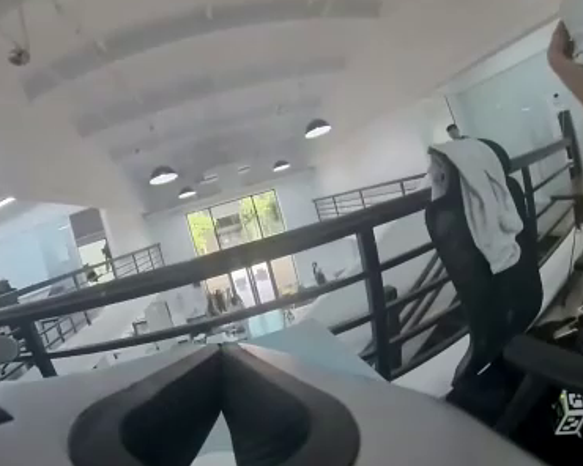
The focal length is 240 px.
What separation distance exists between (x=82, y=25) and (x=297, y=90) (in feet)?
13.791

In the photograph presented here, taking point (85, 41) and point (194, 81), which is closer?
point (85, 41)

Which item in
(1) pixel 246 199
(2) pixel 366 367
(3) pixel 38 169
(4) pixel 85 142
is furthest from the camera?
(1) pixel 246 199

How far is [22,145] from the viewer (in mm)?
1765

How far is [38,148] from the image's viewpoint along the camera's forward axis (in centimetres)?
210.7

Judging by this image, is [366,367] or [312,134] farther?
[312,134]

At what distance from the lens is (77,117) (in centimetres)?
283.1

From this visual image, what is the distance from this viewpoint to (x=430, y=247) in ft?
3.449

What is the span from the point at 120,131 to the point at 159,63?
1.842 meters

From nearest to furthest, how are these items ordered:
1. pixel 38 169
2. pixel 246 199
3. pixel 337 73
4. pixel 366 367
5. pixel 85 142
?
pixel 366 367, pixel 38 169, pixel 85 142, pixel 337 73, pixel 246 199

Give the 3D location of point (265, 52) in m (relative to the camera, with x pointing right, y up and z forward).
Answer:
(-0.278, 3.065, 3.501)

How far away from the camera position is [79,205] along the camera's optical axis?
10.752 ft

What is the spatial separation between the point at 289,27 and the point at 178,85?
82.62 inches

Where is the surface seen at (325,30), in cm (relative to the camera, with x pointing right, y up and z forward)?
(76.6, 334.4, 339.0)

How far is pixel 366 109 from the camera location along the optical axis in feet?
15.897

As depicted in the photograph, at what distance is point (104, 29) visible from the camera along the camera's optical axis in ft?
5.631

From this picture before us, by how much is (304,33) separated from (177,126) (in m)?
3.096

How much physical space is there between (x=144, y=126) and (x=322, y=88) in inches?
158.06

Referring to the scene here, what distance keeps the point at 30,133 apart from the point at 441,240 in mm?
4444

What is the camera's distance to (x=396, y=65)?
3.710 metres

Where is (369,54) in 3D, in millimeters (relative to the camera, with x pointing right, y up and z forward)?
(1671, 3339, 4031)

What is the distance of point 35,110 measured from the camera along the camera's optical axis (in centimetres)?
196.0

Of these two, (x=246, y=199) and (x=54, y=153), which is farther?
(x=246, y=199)
